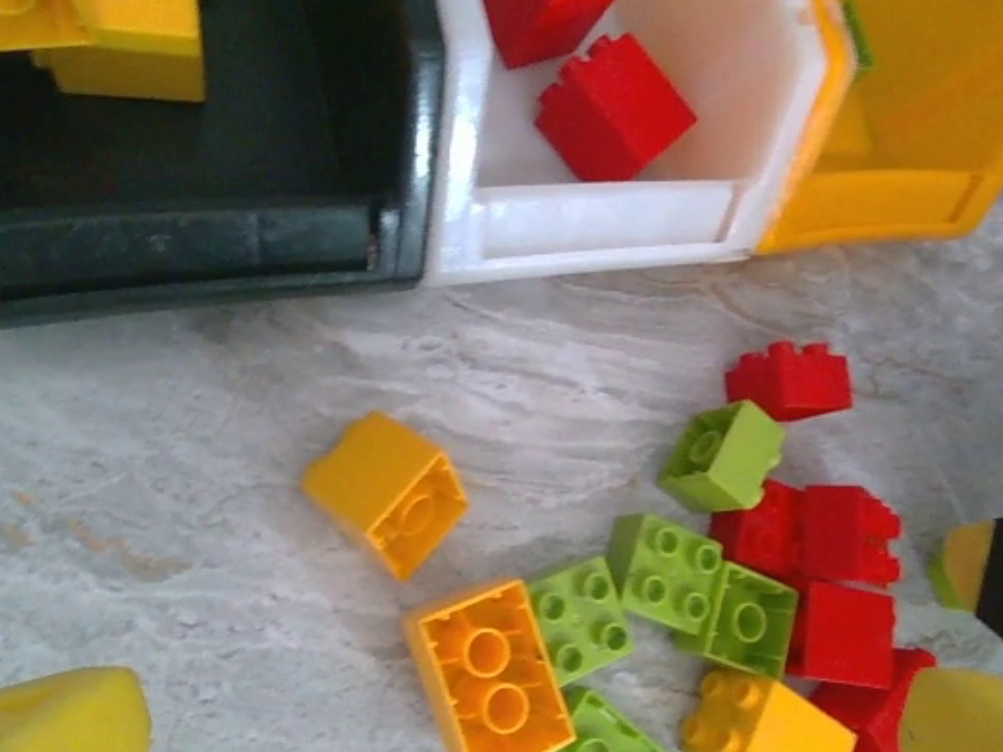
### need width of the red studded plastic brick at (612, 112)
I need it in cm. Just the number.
4.3

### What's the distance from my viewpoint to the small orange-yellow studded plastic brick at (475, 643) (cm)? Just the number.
21.1

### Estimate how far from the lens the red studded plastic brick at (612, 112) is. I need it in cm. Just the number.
24.7

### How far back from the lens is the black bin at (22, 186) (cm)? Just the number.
20.5

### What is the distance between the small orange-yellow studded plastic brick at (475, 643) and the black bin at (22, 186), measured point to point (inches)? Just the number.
7.0

